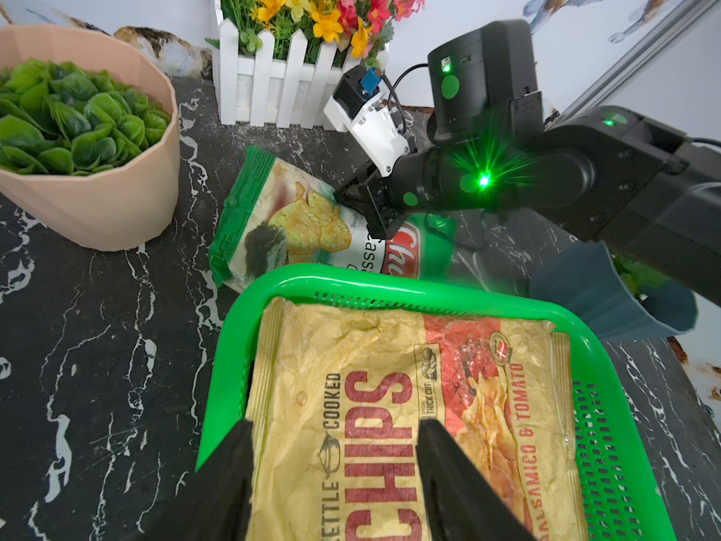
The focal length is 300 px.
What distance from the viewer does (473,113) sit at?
228 mm

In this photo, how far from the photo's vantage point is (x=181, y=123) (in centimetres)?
35.7

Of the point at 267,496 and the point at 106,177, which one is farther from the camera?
the point at 267,496

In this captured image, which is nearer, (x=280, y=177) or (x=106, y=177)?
(x=106, y=177)

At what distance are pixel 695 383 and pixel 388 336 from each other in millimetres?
606

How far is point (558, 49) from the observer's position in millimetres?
533

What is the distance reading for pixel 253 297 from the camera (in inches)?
8.56

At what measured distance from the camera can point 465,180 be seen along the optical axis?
253mm

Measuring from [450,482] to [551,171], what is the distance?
0.20 meters

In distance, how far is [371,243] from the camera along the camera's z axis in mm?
334

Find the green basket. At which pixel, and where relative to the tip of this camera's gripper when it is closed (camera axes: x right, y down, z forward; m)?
[385, 284], offset (0.026, -0.038, 0.161)

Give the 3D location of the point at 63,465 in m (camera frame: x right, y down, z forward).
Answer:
(-0.219, 0.135, 0.210)

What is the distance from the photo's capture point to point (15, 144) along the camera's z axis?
0.561 feet

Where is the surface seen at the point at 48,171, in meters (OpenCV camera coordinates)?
(-0.202, -0.060, 0.181)

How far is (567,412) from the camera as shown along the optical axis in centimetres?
31.2

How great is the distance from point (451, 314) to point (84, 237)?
322mm

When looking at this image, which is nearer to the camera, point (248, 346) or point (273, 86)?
point (248, 346)

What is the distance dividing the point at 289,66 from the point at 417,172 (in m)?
0.20
